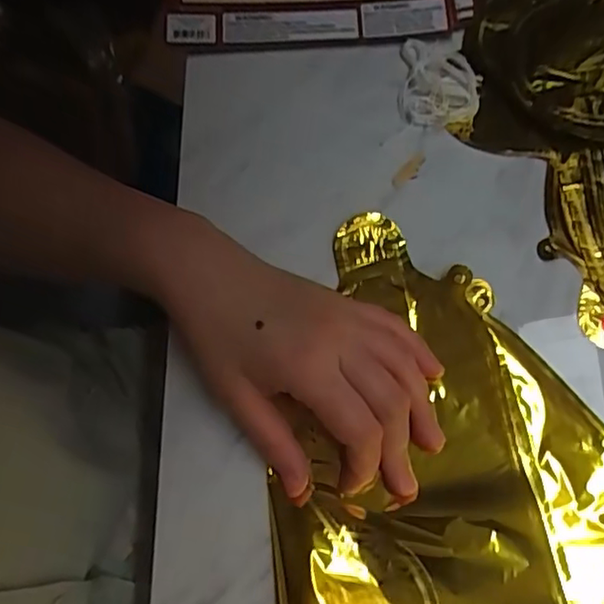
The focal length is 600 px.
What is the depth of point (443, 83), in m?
0.39
